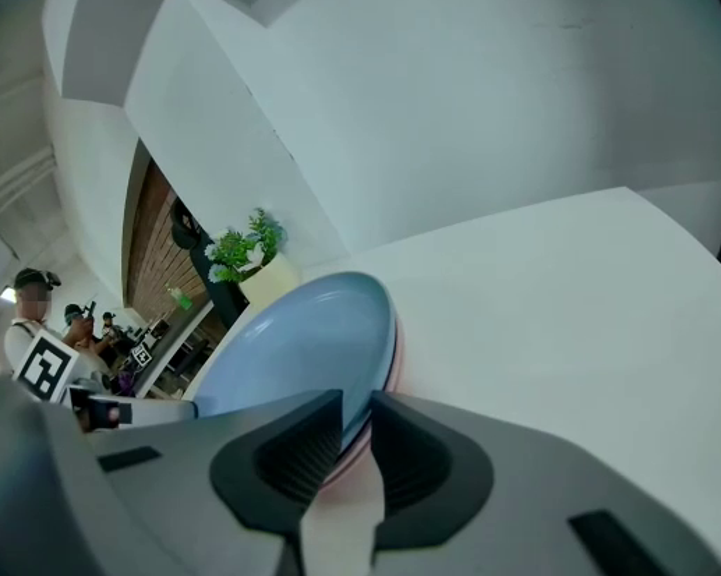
Operator: Find the distance between the spot at (483, 292) and the camera. (in centimetres)
Robot: 19.5 cm.
Operator: Estimate the distance between the camera and the spot at (516, 378). (in centimetres)
Robot: 12.1 cm.
Operator: Is the spot at (218, 248) nearer to the camera than the spot at (455, 352), or the other way round?
Robot: The spot at (455, 352).
